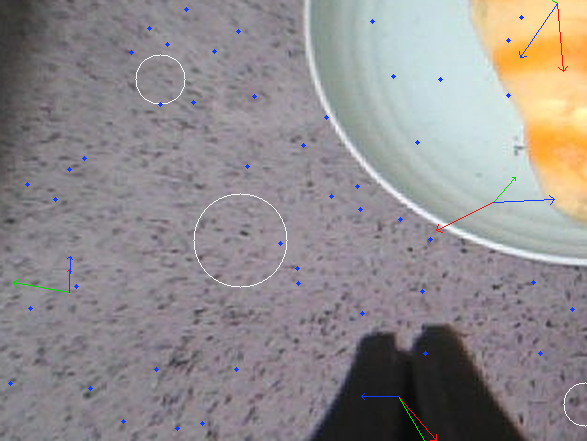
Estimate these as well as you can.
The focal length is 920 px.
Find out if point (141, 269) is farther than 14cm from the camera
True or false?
true

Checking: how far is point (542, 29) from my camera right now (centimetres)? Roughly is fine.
roughly 27cm

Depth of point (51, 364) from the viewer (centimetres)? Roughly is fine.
roughly 32cm

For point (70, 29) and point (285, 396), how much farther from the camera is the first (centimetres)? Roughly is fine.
roughly 8cm

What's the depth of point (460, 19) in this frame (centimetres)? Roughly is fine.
roughly 32cm

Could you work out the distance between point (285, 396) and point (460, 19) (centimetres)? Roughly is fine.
roughly 14cm

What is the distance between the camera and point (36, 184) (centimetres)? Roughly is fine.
roughly 35cm

